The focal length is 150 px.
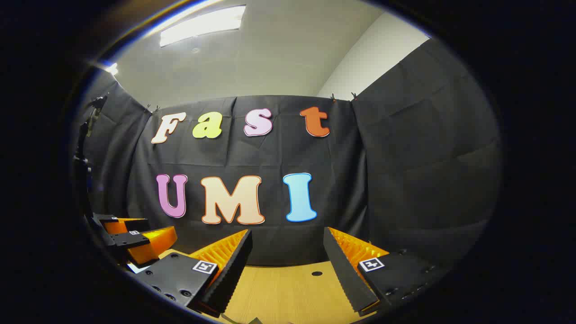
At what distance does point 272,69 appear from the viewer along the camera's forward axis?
1.766 m

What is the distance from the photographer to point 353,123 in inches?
40.89

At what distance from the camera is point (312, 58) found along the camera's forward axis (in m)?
1.551

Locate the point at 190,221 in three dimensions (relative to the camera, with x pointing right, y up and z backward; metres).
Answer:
(-0.572, -0.367, -0.640)

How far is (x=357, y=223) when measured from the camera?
0.797 meters

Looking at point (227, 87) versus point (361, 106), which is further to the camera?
point (227, 87)

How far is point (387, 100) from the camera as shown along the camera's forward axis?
2.385ft

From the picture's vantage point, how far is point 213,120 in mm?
896

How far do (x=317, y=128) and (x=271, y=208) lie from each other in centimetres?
65.9

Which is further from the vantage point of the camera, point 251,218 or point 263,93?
point 263,93

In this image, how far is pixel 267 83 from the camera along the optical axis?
82.95 inches

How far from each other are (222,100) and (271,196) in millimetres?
923

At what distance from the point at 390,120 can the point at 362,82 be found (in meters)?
0.794

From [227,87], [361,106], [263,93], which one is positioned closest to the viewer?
[361,106]

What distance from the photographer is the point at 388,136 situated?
752 millimetres

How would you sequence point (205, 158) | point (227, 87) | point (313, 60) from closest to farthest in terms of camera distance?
1. point (205, 158)
2. point (313, 60)
3. point (227, 87)

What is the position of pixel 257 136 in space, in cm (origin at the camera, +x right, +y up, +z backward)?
(-19.7, 21.0, -89.4)

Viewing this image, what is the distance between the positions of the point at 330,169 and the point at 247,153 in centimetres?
51.8

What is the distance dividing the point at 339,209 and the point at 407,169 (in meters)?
0.487

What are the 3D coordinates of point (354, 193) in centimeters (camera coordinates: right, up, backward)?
(42.3, -20.3, -84.7)

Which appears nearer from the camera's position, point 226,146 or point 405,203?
point 405,203

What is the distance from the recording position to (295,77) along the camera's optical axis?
1.995 meters

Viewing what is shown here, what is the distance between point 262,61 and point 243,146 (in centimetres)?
176.1
